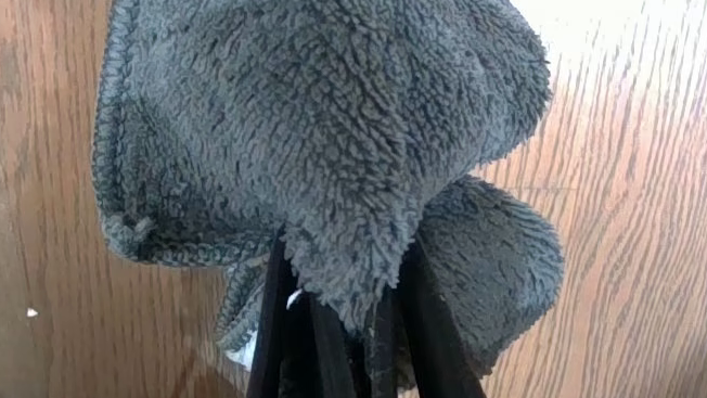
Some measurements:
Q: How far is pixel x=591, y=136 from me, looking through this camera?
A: 46.4 centimeters
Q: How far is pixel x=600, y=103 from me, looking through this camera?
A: 45.7 centimeters
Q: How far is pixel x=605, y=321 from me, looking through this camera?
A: 51.1 centimeters
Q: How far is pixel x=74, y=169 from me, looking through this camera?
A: 44.7 centimeters
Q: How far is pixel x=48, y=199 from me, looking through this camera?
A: 45.3 centimeters
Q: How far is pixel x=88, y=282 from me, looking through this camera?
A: 47.4 centimeters
